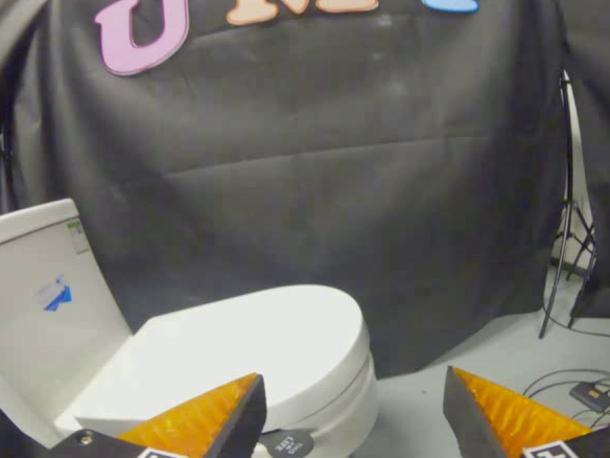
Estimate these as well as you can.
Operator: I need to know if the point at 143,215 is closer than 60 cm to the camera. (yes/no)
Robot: No
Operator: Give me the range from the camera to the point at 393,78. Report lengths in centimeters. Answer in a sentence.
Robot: From the lens, the point at 393,78 is about 78.4 cm away.
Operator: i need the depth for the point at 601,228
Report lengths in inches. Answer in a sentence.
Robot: The point at 601,228 appears at a camera distance of 27.2 in.
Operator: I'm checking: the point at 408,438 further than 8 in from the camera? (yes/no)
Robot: Yes
